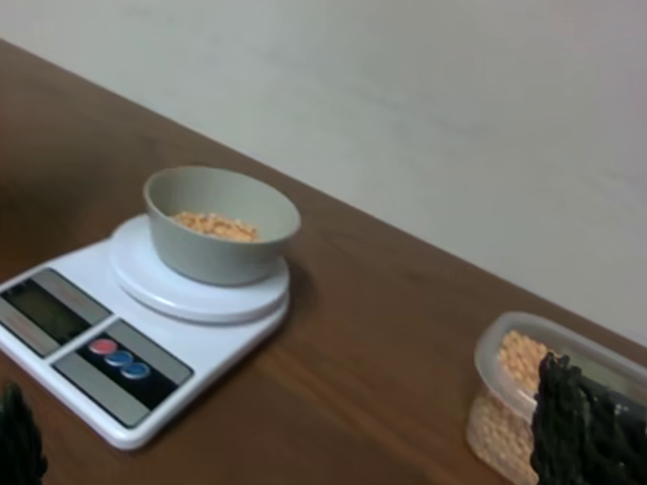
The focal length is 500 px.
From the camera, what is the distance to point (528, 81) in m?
0.56

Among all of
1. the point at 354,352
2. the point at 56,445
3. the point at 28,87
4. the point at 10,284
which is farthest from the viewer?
the point at 28,87

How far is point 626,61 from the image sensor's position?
52.3cm

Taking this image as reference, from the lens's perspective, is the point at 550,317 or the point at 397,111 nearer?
the point at 550,317

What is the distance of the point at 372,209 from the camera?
675mm

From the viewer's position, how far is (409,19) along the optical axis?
58.7 cm

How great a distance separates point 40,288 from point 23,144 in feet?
1.01

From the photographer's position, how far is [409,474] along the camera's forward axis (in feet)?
1.05

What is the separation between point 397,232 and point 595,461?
22.63 inches

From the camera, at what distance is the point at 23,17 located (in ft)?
2.78

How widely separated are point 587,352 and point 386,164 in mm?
338

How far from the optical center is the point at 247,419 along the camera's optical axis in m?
0.32

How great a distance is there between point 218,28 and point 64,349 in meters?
0.54

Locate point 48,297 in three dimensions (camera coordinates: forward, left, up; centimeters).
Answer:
(32.3, 18.8, -3.8)

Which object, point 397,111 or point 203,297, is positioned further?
point 397,111

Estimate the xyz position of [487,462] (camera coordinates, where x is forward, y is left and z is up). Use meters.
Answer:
(0.345, -0.108, -0.147)

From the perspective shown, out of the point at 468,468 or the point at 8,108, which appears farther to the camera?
the point at 8,108

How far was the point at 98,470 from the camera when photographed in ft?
0.83

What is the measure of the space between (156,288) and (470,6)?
452mm

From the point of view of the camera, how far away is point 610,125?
544 millimetres

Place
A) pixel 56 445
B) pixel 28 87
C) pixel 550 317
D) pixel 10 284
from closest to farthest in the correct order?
1. pixel 56 445
2. pixel 10 284
3. pixel 550 317
4. pixel 28 87

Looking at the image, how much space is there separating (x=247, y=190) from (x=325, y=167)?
271 mm

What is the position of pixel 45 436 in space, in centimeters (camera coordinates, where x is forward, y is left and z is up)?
(25.9, 15.3, -10.7)
